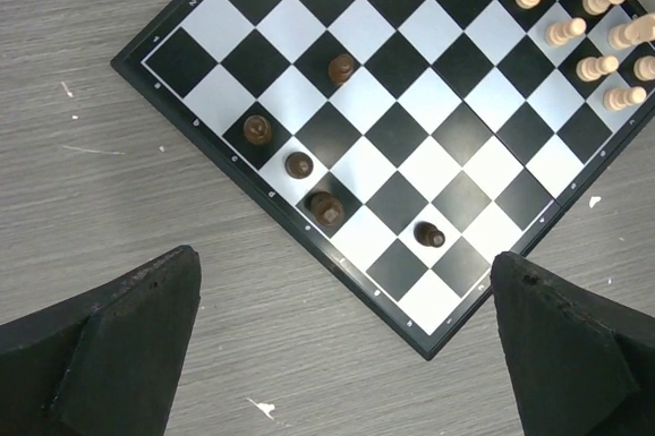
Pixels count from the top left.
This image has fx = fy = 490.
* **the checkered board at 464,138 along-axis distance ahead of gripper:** 6.2 inches
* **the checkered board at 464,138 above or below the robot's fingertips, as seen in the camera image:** above
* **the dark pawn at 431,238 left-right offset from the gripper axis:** right 2.0 inches
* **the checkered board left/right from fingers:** right 3.0 inches
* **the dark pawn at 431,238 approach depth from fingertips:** 3.7 inches
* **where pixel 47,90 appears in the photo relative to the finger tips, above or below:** above
